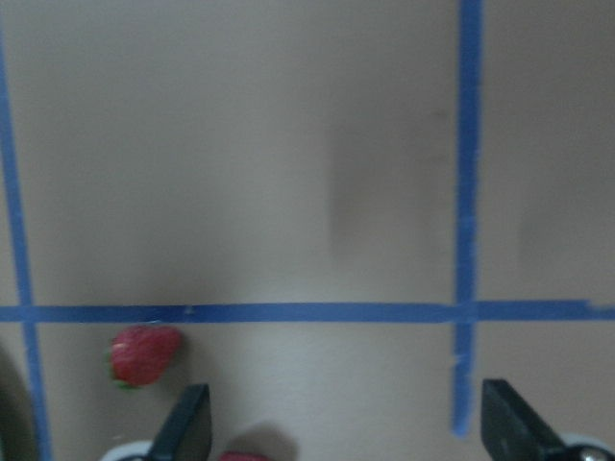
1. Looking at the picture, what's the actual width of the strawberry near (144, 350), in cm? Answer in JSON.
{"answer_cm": 3.2}
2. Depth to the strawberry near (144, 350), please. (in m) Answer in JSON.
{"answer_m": 0.237}
